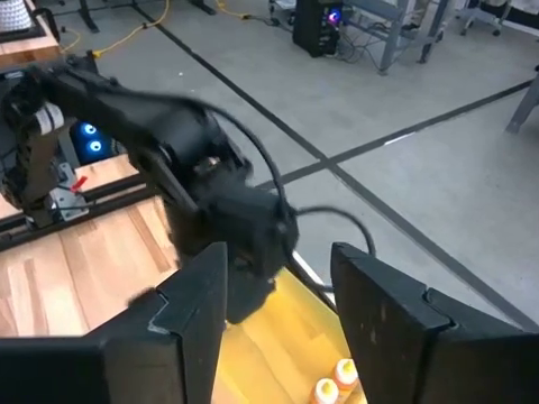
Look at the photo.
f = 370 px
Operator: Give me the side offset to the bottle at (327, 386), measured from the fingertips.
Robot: Looks like 3.3 in right.
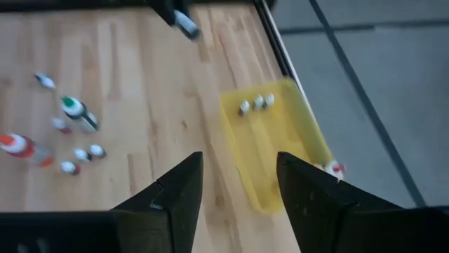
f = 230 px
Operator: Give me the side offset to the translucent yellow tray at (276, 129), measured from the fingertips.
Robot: Looks like 4.5 in right.
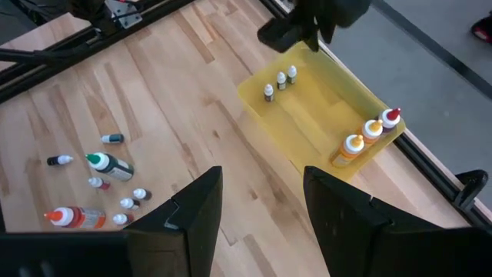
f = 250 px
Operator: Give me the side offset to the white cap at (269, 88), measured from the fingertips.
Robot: Looks like 1.5 in right.
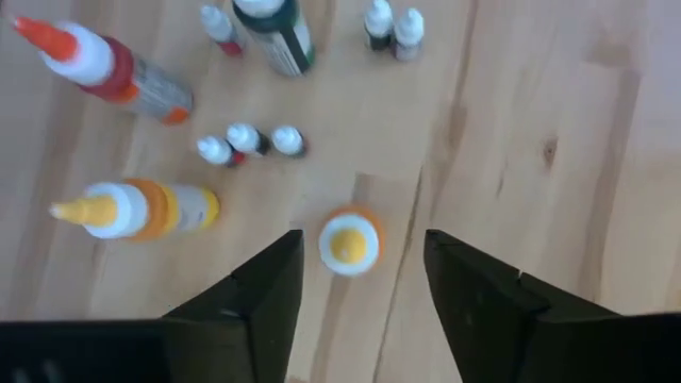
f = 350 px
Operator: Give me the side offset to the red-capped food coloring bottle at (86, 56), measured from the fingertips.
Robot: Looks like 5.4 in left.
